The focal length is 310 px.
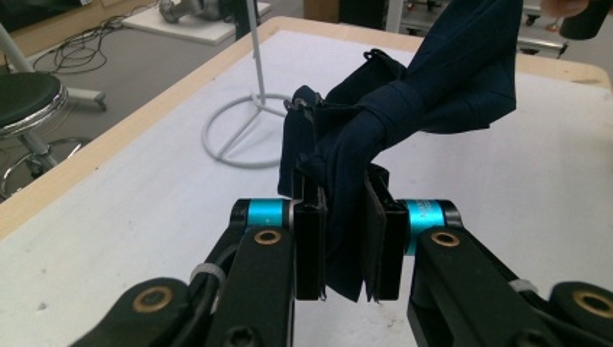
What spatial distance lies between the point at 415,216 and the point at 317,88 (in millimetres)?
370

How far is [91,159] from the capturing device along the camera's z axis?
1.217ft

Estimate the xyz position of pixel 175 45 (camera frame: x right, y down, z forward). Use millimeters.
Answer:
(-866, -843, 2075)

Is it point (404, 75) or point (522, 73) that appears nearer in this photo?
point (404, 75)

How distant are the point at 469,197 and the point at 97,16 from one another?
287.7cm

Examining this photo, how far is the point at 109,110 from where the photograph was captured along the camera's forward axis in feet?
5.139

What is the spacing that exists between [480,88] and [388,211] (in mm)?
51

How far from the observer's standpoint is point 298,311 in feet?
0.730

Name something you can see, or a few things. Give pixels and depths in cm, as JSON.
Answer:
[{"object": "dark navy cloth", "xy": [405, 101], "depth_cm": 8.9}]

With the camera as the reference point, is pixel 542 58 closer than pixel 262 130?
No

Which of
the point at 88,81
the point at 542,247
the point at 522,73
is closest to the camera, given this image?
the point at 542,247

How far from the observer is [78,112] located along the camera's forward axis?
1568mm

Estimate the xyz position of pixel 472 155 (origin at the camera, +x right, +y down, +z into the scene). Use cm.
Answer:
(17.5, -1.7, 32.9)

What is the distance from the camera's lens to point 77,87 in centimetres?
174.1

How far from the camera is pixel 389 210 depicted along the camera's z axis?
0.078 meters

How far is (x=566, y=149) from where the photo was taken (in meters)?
0.333

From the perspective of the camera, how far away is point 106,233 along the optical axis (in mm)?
275

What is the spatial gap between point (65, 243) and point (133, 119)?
210 millimetres
